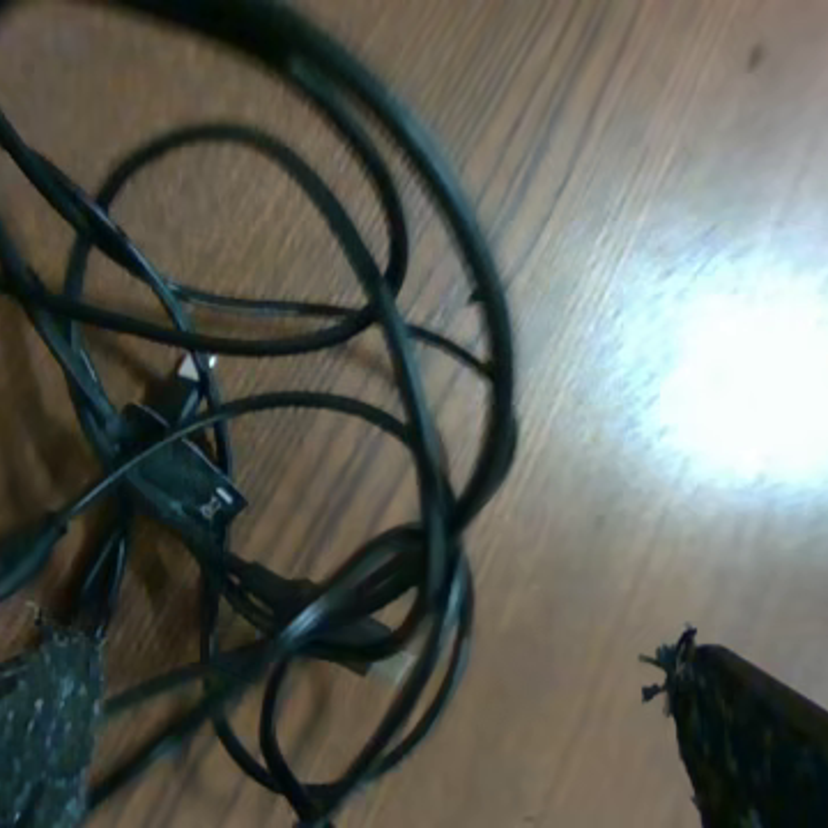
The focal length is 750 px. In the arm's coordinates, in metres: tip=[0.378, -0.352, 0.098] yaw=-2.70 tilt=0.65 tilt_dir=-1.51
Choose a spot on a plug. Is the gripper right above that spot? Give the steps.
Plug: at (12, 564)
Where the gripper would land: (297, 605)
Gap right in the image ≈ -0.065 m
Gap up in the image ≈ 0.010 m
Image right, in the arm's axes = (cos(yaw), sin(yaw)) = (cos(-2.70), sin(-2.70)) = (-0.904, -0.427)
Image up, in the arm's axes = (-sin(yaw), cos(yaw)) = (0.427, -0.904)
Move = gap right × image right + gap up × image up = -0.065 × (-0.904, -0.427) + 0.010 × (0.427, -0.904) = (0.063, 0.019) m
Target = tip + move = (0.378, -0.352) + (0.063, 0.019) = (0.441, -0.333) m
Length of the move = √(0.063² + 0.019²) = 0.066 m
Lined up (within 0.02 m)? 0.066 ≥ 0.02, so no
